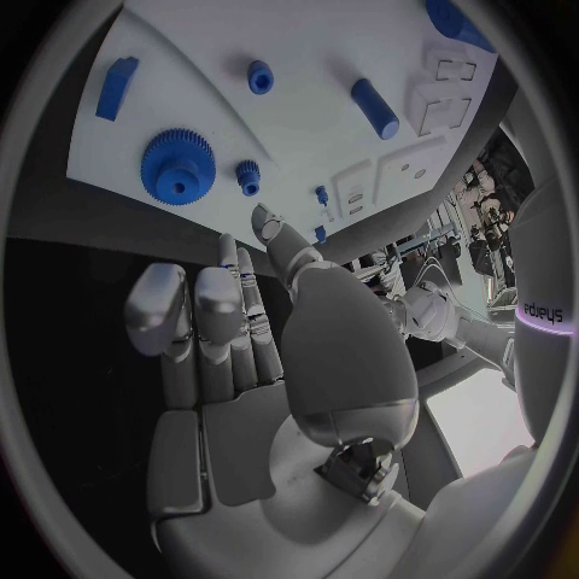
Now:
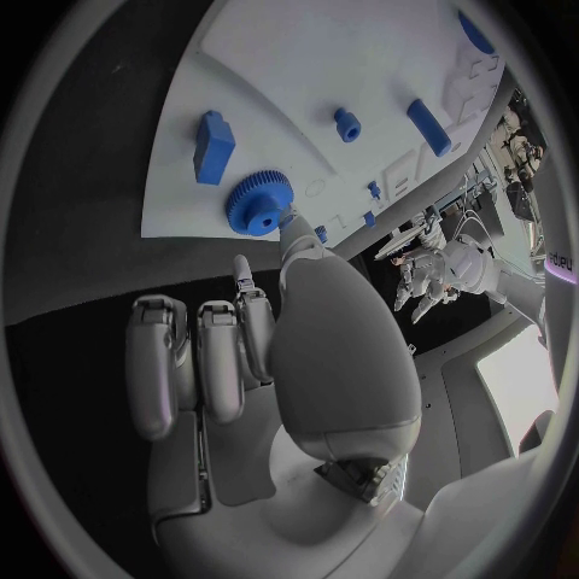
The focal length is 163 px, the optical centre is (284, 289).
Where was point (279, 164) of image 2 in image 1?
[198, 126]
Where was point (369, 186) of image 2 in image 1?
[317, 190]
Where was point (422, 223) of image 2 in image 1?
[383, 263]
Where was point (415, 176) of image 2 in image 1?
[373, 198]
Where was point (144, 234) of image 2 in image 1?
[68, 174]
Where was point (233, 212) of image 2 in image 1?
[145, 169]
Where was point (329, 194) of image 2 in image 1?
[265, 184]
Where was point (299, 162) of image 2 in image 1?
[221, 128]
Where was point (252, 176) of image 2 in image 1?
[166, 132]
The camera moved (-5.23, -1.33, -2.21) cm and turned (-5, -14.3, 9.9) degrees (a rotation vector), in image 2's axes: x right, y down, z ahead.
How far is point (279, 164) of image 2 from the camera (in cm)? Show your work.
Same point in image 1: (198, 126)
Lens distortion: too large to triangulate
Depth ≈ 11.4 cm
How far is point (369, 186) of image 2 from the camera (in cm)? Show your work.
Same point in image 1: (317, 190)
Lens distortion: too large to triangulate
Depth ≈ 19.2 cm
